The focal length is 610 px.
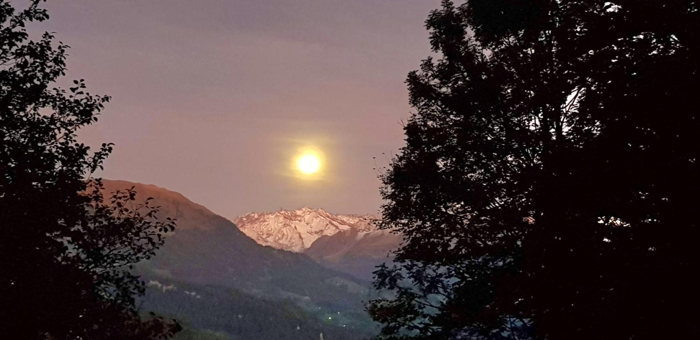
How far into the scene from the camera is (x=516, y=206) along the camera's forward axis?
49.7 feet

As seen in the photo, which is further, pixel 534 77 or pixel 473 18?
pixel 473 18

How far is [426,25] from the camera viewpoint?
21.2 m

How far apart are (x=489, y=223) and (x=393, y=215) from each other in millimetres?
3514

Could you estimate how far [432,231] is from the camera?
56.6 feet

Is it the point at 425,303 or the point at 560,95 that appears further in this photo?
the point at 425,303

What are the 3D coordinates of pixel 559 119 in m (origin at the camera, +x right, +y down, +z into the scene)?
(5.60, -1.36, 16.41)

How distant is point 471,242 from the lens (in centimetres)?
1617

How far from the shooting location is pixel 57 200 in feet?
47.9

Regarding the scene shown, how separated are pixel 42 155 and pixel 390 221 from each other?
9.76 meters

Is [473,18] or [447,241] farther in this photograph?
[473,18]

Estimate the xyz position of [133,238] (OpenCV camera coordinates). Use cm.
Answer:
(-592, 186, 1680)

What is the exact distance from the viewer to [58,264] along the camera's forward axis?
14648 millimetres

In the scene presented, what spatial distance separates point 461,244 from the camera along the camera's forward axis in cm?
1639

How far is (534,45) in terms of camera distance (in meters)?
17.5

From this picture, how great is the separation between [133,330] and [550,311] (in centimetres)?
1129

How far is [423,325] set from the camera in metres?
18.9

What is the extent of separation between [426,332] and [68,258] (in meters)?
9.95

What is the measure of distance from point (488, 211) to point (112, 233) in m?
10.1

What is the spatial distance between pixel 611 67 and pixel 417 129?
731 cm

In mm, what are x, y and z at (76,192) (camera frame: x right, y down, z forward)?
(-6850, 565, 15336)
